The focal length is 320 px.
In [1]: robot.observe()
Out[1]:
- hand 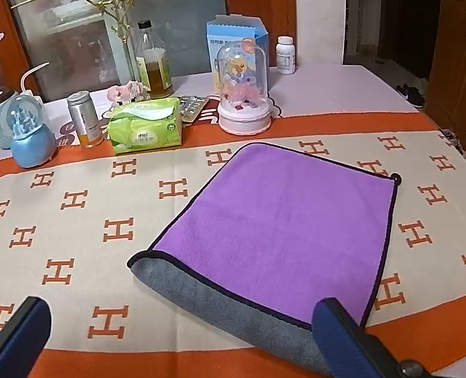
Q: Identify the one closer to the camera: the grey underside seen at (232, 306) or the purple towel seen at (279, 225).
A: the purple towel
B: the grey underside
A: B
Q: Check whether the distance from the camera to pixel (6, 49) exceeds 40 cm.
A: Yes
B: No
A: A
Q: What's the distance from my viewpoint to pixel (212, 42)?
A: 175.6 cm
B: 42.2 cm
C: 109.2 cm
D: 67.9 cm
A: D
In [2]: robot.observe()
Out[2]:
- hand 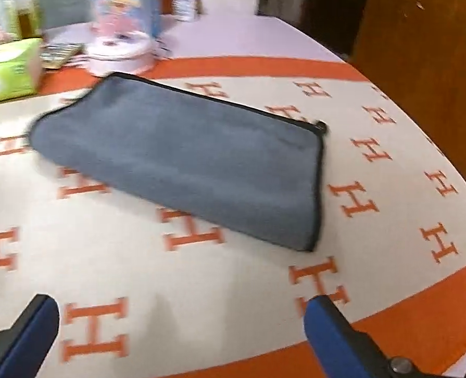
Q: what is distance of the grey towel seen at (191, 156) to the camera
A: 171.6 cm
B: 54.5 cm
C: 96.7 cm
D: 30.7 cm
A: D
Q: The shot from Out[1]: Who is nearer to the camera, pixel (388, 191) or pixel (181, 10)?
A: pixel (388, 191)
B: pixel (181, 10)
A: A
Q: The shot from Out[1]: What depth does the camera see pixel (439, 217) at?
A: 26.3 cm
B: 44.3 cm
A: B
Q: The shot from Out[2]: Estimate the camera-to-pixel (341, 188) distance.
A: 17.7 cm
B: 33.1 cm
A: B
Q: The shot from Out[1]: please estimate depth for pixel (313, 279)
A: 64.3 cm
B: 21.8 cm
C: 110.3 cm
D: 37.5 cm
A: D
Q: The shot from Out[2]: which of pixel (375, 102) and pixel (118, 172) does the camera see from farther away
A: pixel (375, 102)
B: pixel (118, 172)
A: A
